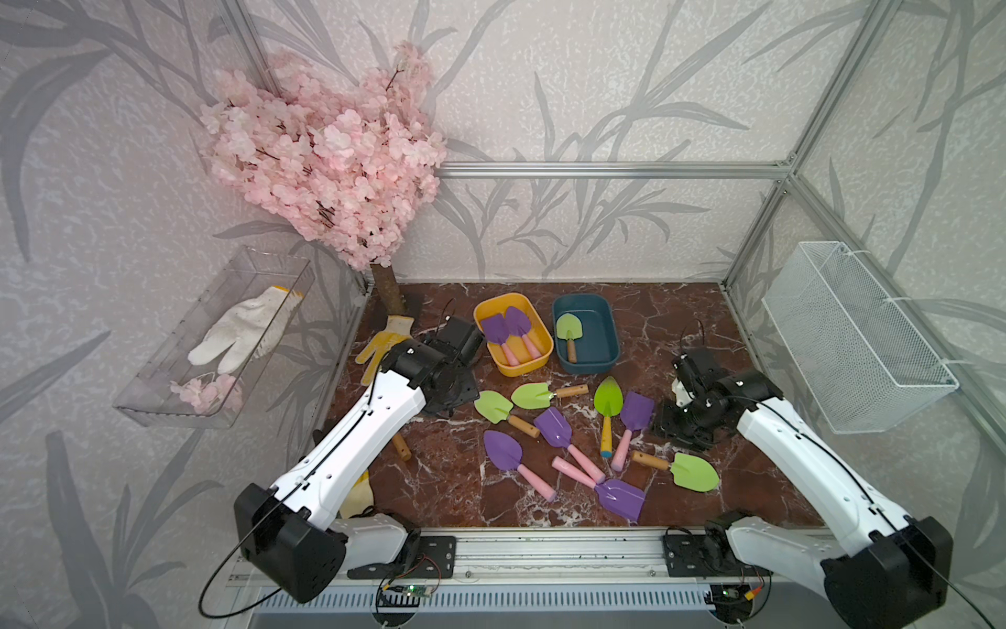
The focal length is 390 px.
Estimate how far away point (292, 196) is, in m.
0.726
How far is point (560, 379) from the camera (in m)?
1.012
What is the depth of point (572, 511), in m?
0.809
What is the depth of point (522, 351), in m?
1.062
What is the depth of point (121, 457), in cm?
54.3
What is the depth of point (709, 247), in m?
1.190
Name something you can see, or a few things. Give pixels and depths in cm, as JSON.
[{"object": "green square shovel wooden handle", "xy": [568, 327], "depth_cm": 110.8}, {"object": "white wire mesh basket", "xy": [872, 373], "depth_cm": 61.8}, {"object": "pink blossom sprig on shelf", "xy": [212, 396], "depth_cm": 60.0}, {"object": "yellow storage box", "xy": [518, 340], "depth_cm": 108.5}, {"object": "green shovel", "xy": [399, 443], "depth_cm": 87.6}, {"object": "dark teal storage box", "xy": [598, 351], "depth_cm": 104.6}]
